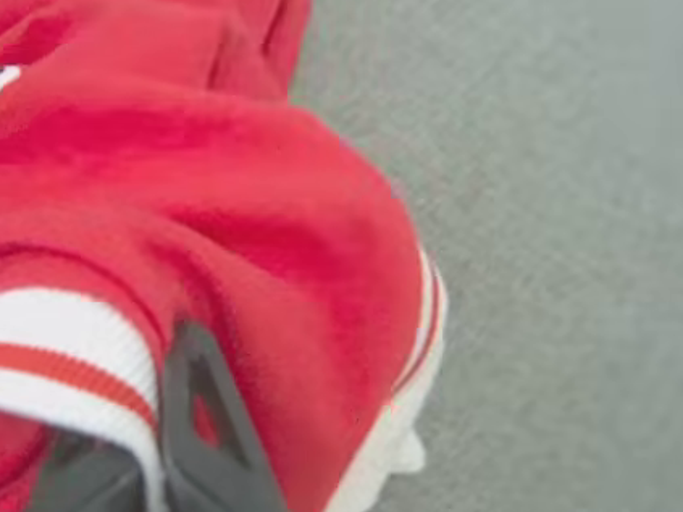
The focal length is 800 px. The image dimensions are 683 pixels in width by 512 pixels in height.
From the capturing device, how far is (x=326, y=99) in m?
0.231

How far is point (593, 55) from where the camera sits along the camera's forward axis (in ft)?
0.903

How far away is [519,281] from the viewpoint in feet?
0.708

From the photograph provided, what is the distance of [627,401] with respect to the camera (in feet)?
0.676

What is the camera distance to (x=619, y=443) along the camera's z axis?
20.0cm

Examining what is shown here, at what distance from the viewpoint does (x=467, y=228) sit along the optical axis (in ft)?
0.723

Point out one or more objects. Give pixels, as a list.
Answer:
- red garment (120, 167)
